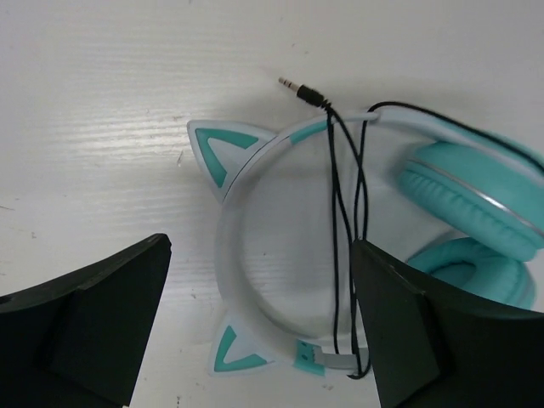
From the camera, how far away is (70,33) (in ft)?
0.647

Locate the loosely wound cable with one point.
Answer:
(335, 255)

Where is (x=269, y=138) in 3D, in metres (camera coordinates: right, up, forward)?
(-0.001, 0.042, 0.205)

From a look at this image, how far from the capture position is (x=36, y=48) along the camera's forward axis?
7.74 inches

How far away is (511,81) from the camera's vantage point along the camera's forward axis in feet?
0.768

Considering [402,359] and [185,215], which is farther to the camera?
[185,215]

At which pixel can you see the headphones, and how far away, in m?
(231,229), 0.233 m

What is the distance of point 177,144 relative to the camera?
21.7 cm

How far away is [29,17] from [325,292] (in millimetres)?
259

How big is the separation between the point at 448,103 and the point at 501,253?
0.108m

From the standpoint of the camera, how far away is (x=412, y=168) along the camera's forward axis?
0.651 feet

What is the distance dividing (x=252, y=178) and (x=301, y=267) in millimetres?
75

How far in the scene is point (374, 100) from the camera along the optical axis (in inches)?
8.90

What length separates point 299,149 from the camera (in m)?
0.227

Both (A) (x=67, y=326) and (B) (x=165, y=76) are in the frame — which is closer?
(A) (x=67, y=326)

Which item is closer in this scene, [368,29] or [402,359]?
[402,359]

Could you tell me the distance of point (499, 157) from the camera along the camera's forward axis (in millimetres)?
173

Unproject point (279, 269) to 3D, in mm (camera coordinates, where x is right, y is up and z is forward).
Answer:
(5, -46, 243)
